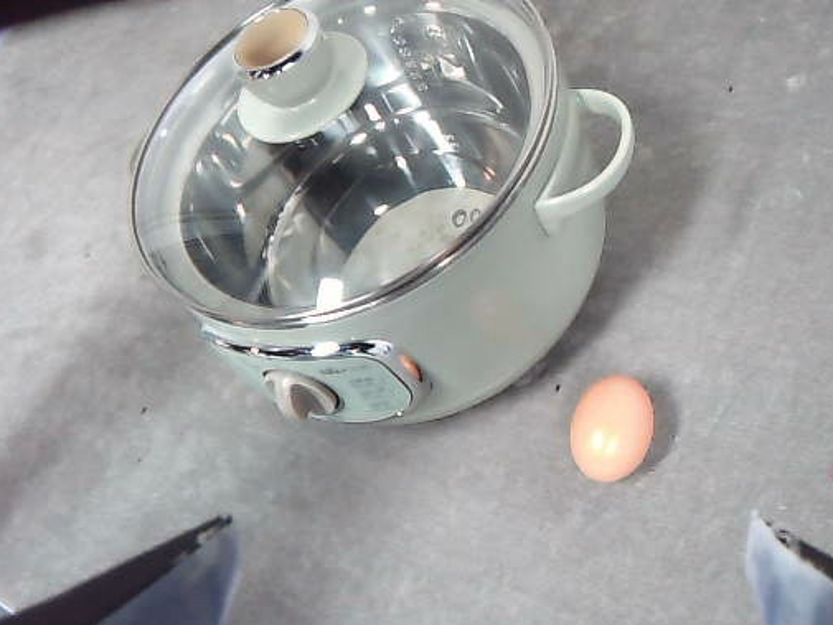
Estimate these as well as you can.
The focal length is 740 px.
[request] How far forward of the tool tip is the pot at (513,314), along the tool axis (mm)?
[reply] About 249 millimetres along the axis.
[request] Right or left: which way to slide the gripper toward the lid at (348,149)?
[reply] I'd say left.
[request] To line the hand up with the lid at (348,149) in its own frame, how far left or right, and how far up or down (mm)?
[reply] Move 100 millimetres to the left and 46 millimetres up.
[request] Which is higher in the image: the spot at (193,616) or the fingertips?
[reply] In the image, the fingertips appear higher than the spot at (193,616).
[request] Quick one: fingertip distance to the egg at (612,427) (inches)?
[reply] Around 9.8 inches to the egg at (612,427).
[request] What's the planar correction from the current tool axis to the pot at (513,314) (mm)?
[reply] The alignment correction needed for the pot at (513,314) in the gripper's own frame is 3 millimetres to the right and 26 millimetres down.
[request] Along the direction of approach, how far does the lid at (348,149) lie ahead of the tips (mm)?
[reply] 378 millimetres or so.
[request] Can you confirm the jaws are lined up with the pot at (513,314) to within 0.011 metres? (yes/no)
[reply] No.
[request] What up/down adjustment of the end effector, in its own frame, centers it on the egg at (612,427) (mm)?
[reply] The up/down offset of the egg at (612,427) from the tool axis, in the end effector's frame, is 80 millimetres down.
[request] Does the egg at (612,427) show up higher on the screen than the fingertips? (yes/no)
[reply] Yes.
